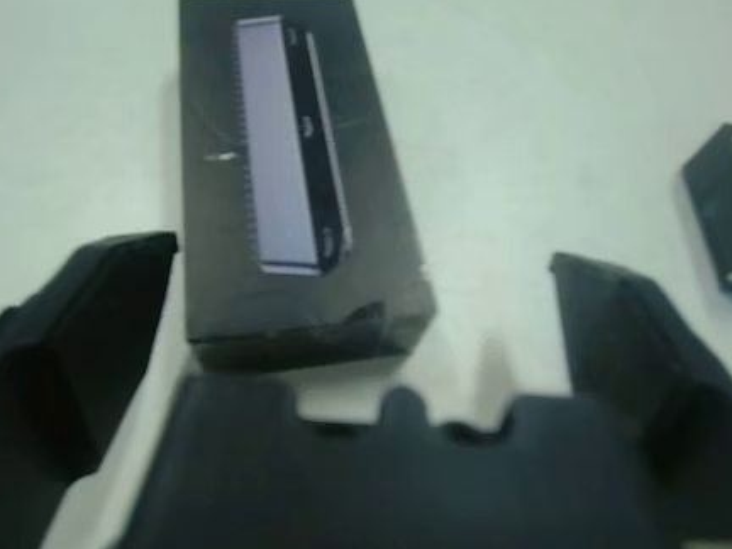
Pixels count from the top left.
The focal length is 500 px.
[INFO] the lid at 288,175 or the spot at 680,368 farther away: the lid at 288,175
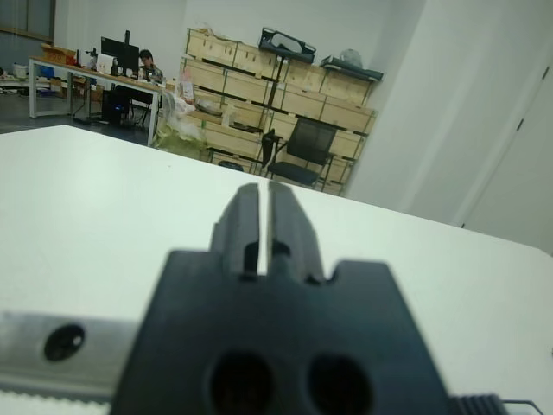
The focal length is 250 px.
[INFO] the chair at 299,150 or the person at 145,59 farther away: the person
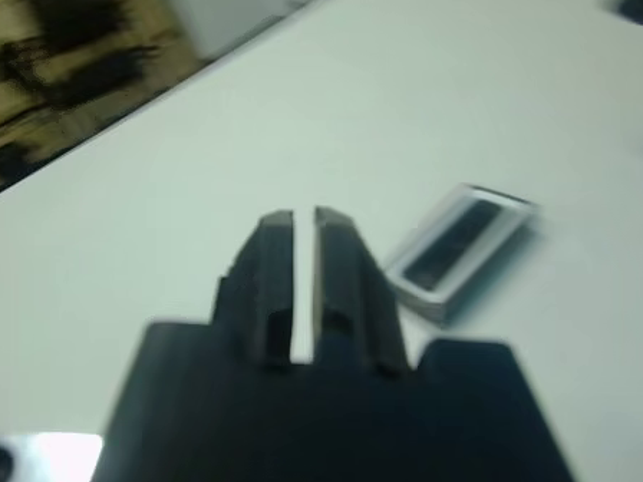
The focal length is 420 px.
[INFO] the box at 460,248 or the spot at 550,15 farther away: the spot at 550,15
